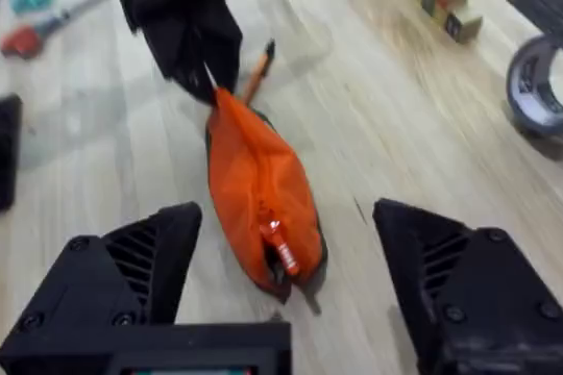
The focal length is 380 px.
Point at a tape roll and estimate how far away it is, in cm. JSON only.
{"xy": [543, 115], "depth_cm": 39.2}
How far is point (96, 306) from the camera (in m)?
0.113
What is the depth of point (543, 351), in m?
0.097
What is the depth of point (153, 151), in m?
0.475
